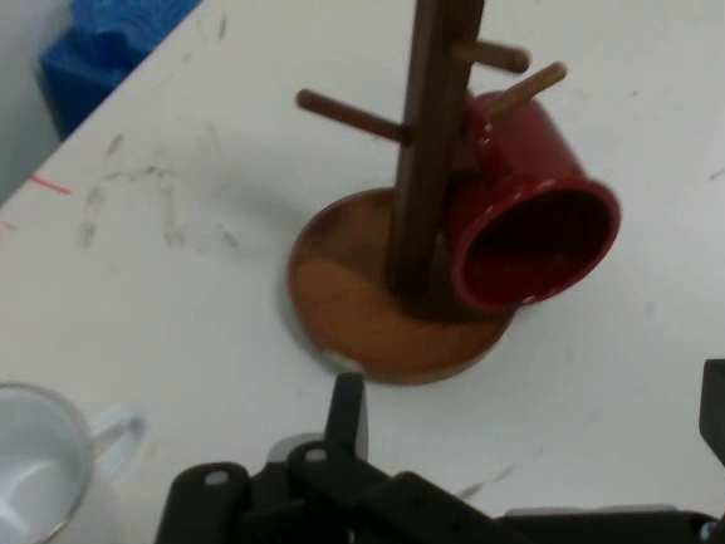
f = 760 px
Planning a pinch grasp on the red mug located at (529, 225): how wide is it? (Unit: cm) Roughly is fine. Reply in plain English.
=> Best guess: 10 centimetres.
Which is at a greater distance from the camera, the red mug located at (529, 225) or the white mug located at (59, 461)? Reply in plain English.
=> The red mug, by depth.
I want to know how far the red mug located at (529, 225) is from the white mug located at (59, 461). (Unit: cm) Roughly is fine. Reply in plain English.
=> About 29 centimetres, straight-line.
